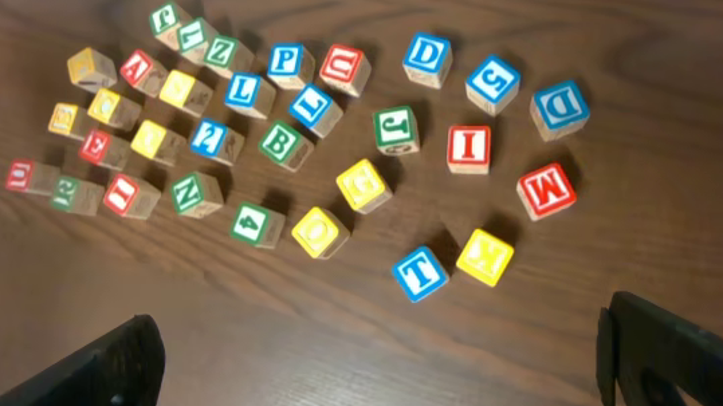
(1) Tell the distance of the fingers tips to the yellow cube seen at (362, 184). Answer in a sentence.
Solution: The distance separating the yellow cube seen at (362, 184) from the fingertips is 24.4 centimetres.
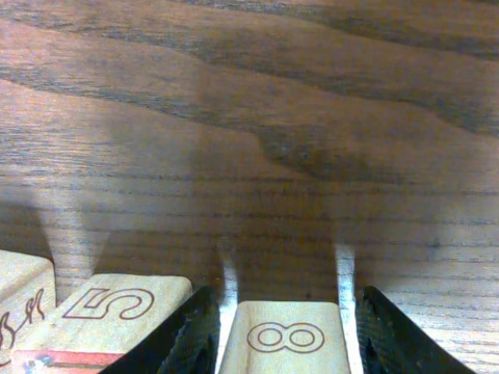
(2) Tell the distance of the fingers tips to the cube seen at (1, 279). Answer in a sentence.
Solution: The distance separating the cube seen at (1, 279) from the fingertips is 7.2 centimetres.
